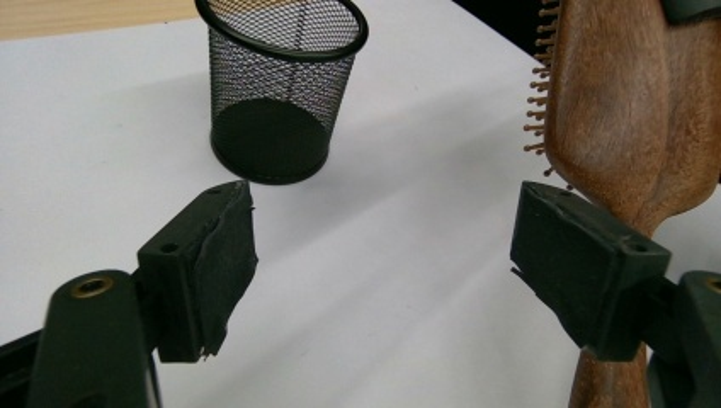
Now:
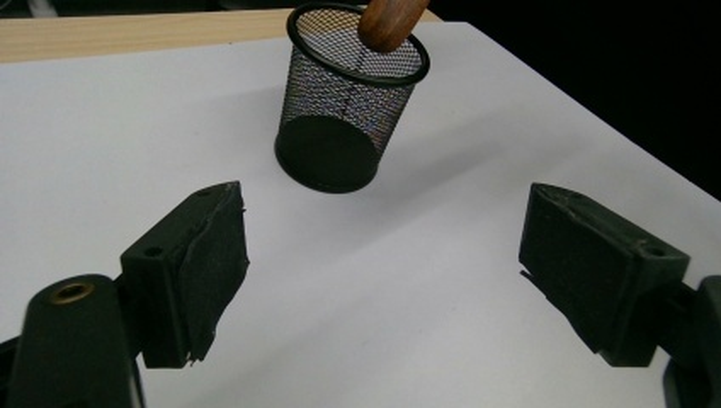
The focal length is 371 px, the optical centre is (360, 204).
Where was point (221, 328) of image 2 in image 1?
hidden
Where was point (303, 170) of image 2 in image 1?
[244, 162]
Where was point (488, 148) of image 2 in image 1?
[458, 126]
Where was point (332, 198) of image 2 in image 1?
[281, 190]
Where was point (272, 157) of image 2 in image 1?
[213, 148]
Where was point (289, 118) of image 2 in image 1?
[221, 105]
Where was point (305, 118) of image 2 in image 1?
[238, 104]
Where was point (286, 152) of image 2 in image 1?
[222, 143]
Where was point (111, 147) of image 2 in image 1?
[15, 146]
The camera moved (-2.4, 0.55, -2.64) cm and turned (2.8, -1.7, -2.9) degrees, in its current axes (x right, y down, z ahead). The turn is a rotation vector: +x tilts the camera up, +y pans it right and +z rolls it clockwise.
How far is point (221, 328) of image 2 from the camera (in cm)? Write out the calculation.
Same point in image 1: hidden, so can't triangulate
Estimated depth ≈ 19.2 cm
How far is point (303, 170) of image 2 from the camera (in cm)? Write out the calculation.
Same point in image 1: (244, 162)
Lens distortion: small
With the camera's turn undone = (244, 162) rotated by (-2.8, 1.7, 2.9) degrees = (258, 175)
Disparity in x = 258 - 303 = -45 px
Pixels from centre = 258 - 360 = -102 px
Depth = (focal length * move right - pixels from centre * move ahead) / disparity = (371 * (-2.4) - (-102) * (-2.64)) / (-45) = (-890.4 - 269.28) / (-45) = -1159.68 / (-45) = 25.8 cm
